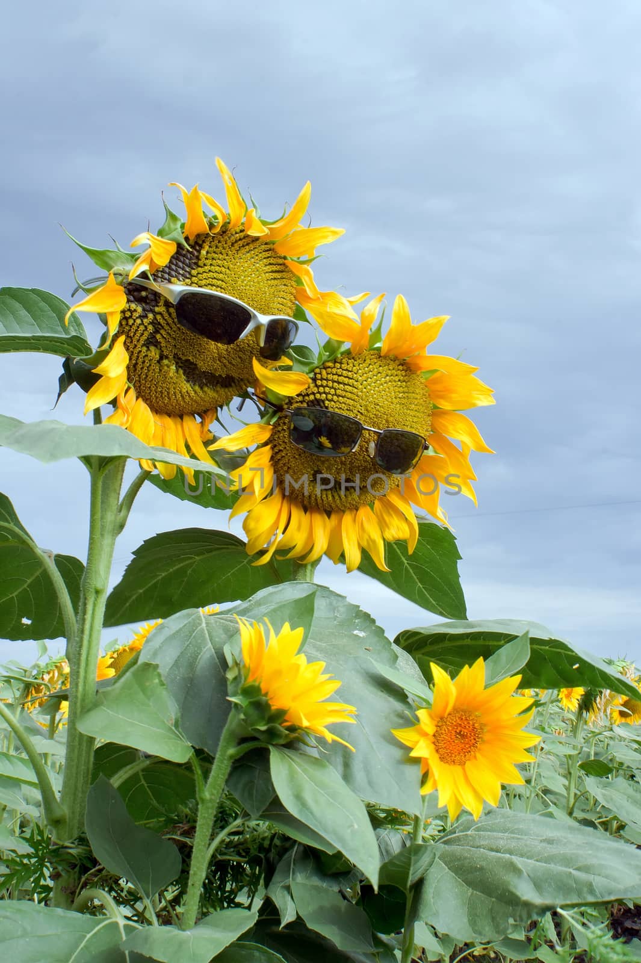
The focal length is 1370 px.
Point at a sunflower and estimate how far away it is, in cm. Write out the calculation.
Position in the image: (186, 360)
Edges: (117, 424), (307, 184)
Size in the image = sqrt((307 - 117)**2 + (424 - 184)**2) = 306 px
Actual size ~ 25.2 cm
Distance from the camera = focal length * actual size / size in the image = 1370 * 25.2 / 306 = 112.8 cm
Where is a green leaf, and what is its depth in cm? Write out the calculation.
Position in the image: (357, 687)
Edges: (300, 582), (413, 812)
Size in the image = sqrt((413 - 300)**2 + (812 - 582)**2) = 256 px
Actual size ~ 17.8 cm
Distance from the camera = focal length * actual size / size in the image = 1370 * 17.8 / 256 = 95.3 cm
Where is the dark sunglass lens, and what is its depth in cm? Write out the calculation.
Position in the image: (212, 317)
Edges: (175, 304), (244, 327)
Size in the image = sqrt((244 - 175)**2 + (327 - 304)**2) = 73 px
Actual size ~ 5.9 cm
Distance from the camera = focal length * actual size / size in the image = 1370 * 5.9 / 73 = 110.7 cm
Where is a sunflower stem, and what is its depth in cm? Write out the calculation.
Position in the image: (88, 650)
Edges: (62, 904), (108, 461)
Size in the image = sqrt((108 - 62)**2 + (904 - 461)**2) = 445 px
Actual size ~ 33.8 cm
Distance from the camera = focal length * actual size / size in the image = 1370 * 33.8 / 445 = 104.1 cm
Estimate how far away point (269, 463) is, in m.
1.15
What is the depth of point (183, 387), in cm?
114.0
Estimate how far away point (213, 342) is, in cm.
112.0
